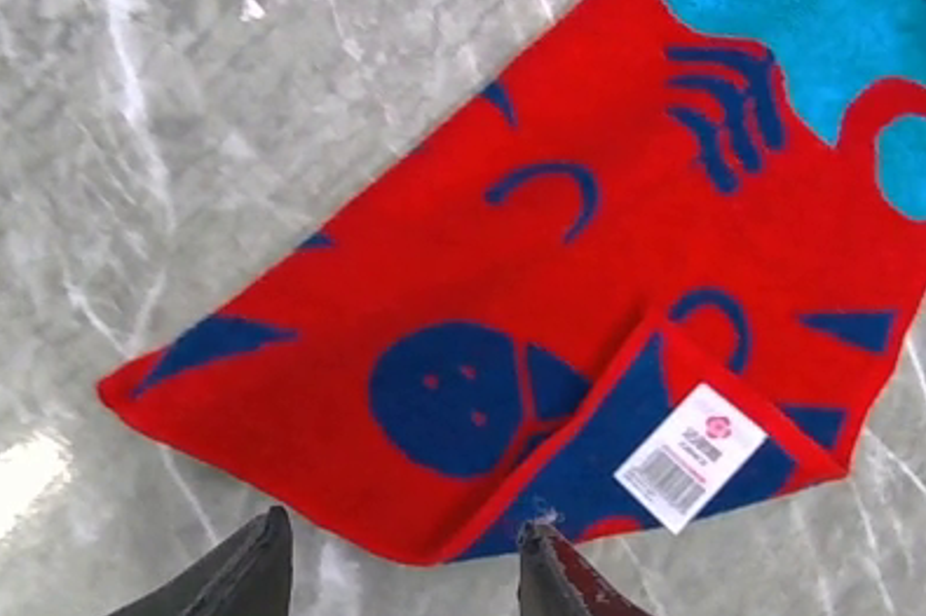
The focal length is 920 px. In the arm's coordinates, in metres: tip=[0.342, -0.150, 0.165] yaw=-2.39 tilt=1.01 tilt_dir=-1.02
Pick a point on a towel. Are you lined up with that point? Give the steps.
Towel: at (695, 209)
Spot straight below the gripper: (277, 531)
Error right in the image ~ 0.151 m
Error up in the image ~ 0.123 m
Image right, in the arm's axes = (cos(yaw), sin(yaw)) = (cos(-2.39), sin(-2.39)) = (-0.731, -0.683)
Image up, in the arm's axes = (-sin(yaw), cos(yaw)) = (0.683, -0.731)
Move = error right * image right + error up * image up = 0.151 * (-0.731, -0.683) + 0.123 * (0.683, -0.731) = (-0.026, -0.193) m
New position = tip + move = (0.342, -0.150) + (-0.026, -0.193) = (0.316, -0.343) m
Distance to move = sqrt((-0.026)**2 + (-0.193)**2) = 0.195 m
Lined up (within 0.02 m)? 0.195 >= 0.02, so no
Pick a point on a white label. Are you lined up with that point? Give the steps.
White label: at (706, 439)
Spot straight below the gripper: (277, 531)
Error right in the image ~ 0.151 m
Error up in the image ~ 0.036 m
Image right, in the arm's axes = (cos(yaw), sin(yaw)) = (cos(-2.39), sin(-2.39)) = (-0.731, -0.683)
Image up, in the arm's axes = (-sin(yaw), cos(yaw)) = (0.683, -0.731)
Move = error right * image right + error up * image up = 0.151 * (-0.731, -0.683) + 0.036 * (0.683, -0.731) = (-0.086, -0.129) m
New position = tip + move = (0.342, -0.150) + (-0.086, -0.129) = (0.256, -0.279) m
Distance to move = sqrt((-0.086)**2 + (-0.129)**2) = 0.155 m
Lined up (within 0.02 m)? 0.155 >= 0.02, so no
